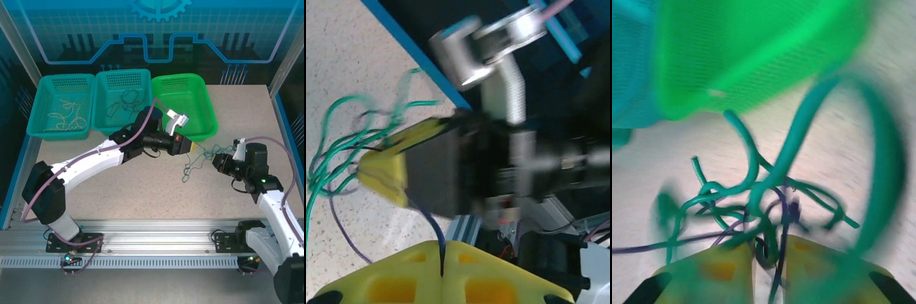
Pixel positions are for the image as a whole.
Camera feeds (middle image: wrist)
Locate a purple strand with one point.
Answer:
(431, 224)

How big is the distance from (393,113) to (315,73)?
0.399 ft

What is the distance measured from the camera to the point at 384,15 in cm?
55.9

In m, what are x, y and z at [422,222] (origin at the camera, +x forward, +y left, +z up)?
(0.426, 0.048, -0.094)

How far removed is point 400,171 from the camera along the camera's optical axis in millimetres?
189

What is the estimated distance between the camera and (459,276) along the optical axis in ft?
0.233

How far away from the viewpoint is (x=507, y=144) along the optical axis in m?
0.186

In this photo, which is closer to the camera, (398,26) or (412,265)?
(412,265)

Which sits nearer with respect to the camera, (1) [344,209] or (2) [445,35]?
(2) [445,35]

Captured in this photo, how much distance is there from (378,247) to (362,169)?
19.1cm

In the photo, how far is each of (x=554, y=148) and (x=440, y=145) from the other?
0.252ft

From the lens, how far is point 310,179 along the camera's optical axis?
0.330m

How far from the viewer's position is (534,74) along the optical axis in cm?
57.4

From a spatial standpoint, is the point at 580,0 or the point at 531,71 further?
the point at 531,71

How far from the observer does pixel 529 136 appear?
0.622ft

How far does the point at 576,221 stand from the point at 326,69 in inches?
23.86

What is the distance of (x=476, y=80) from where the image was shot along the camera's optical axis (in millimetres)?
203

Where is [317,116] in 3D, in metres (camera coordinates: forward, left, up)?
(0.372, 0.169, 0.043)
